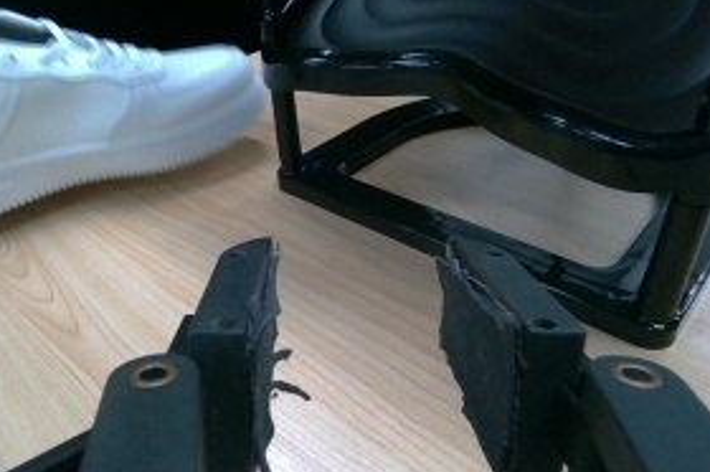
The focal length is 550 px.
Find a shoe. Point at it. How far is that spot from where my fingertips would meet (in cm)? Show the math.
Where the fingertips would meet: at (356, 282), depth ≈ 11.2 cm
Shoe: at (69, 110), depth ≈ 36.9 cm
Forward = object depth − fingertip depth = 36.9 − 11.2 = 25.7 cm
Right of the fingertips ≈ -17.2 cm
Down from the fingertips ≈ -10.1 cm
Distance = √(forward² + right² + down²) = √(25.7² + (-17.2)² + (-10.1)²) = 32.5 cm
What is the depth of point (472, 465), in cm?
22.3
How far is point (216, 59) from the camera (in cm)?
41.8
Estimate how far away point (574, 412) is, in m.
0.07
